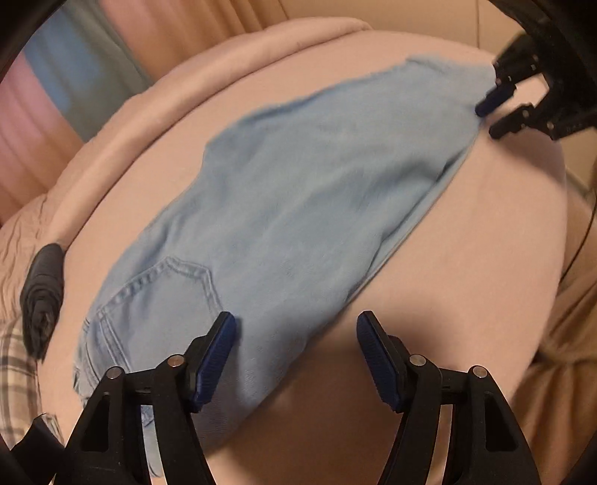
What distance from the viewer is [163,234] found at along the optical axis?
173 millimetres

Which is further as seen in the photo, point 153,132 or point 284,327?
point 153,132

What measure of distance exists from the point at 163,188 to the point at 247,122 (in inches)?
6.23

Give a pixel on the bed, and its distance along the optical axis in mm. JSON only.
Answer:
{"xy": [485, 261], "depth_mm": 123}

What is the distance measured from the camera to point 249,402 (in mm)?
113

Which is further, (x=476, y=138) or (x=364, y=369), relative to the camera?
(x=476, y=138)

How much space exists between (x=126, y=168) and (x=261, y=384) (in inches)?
21.37

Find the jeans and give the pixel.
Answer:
[298, 208]

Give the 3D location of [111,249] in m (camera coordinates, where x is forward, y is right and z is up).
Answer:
(0.245, -0.262, 0.005)

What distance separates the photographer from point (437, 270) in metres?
0.132

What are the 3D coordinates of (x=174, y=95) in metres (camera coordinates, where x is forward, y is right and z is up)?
(0.384, -0.287, 0.369)

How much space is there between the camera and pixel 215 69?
1.295ft

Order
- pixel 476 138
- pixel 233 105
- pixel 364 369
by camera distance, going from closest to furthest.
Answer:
pixel 364 369 → pixel 476 138 → pixel 233 105

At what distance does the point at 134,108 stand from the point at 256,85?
0.597 metres

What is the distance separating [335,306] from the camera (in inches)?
5.17

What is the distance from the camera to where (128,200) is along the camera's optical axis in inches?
11.61

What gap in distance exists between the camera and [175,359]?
0.245ft

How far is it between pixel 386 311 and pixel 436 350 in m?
0.042

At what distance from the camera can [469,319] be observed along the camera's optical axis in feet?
0.363
